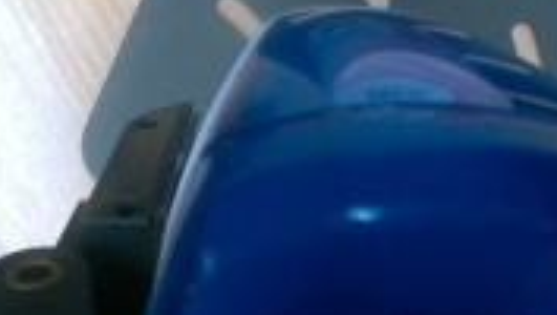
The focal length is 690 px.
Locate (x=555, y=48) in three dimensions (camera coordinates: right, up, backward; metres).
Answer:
(0.092, 0.036, -0.230)

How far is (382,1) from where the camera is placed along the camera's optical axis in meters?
0.227

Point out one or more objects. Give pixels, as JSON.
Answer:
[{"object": "blue cap", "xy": [492, 275]}]

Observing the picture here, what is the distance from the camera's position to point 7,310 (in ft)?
0.226

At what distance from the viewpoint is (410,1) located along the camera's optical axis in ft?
0.745

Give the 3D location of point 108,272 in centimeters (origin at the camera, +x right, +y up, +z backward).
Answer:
(-2.0, -1.4, -8.1)

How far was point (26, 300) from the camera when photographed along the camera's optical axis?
70 millimetres

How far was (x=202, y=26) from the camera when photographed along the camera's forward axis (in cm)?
22.1

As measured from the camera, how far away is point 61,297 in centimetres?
7.1

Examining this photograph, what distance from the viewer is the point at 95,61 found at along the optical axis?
0.725 ft

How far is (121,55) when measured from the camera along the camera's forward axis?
0.720ft
